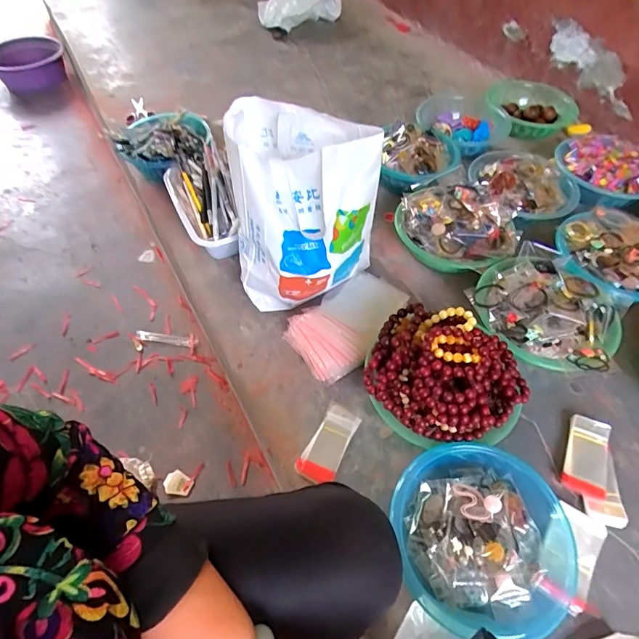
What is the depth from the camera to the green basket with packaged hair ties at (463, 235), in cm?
83.2
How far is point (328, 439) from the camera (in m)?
0.649
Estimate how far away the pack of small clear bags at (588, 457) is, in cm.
62.8
